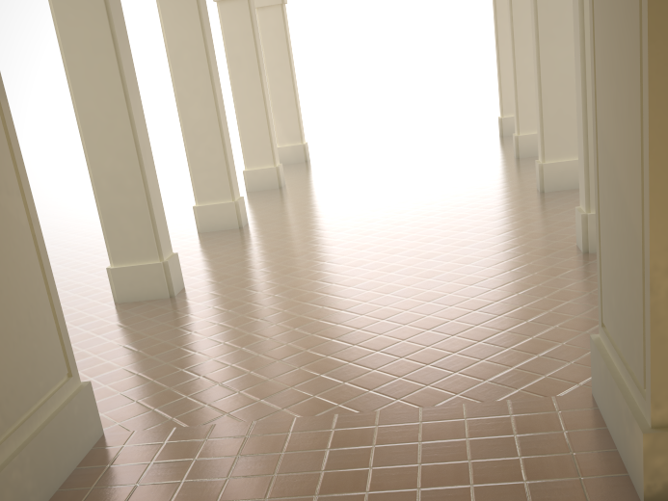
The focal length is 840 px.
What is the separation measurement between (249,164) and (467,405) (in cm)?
1208

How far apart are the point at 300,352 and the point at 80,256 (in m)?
6.82

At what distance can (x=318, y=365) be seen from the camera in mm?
6899

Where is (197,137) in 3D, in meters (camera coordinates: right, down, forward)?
(-2.10, -1.71, 13.27)

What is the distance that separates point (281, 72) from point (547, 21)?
363 inches

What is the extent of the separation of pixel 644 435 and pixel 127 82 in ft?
23.0

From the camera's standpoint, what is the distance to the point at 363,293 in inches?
348

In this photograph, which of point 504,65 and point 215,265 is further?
point 504,65

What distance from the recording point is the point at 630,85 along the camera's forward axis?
412 centimetres

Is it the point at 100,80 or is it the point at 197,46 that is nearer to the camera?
the point at 100,80

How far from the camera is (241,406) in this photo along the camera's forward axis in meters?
6.27

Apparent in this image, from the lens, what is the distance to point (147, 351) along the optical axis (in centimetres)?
792

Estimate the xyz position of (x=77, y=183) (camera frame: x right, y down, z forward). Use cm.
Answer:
(-701, -180, 2351)

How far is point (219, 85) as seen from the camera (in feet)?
43.8

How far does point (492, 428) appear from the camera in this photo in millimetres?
5325

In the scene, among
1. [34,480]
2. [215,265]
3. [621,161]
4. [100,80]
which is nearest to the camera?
[621,161]

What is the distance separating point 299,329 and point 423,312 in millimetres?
1179

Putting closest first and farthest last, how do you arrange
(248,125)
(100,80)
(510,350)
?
(510,350) → (100,80) → (248,125)

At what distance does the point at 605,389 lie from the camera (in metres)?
5.09

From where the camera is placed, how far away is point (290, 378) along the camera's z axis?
670cm

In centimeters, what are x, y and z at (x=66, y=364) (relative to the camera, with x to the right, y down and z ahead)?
(-187, 80, 585)

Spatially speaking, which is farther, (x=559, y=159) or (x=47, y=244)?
(x=47, y=244)

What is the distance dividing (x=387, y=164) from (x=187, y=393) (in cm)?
1230
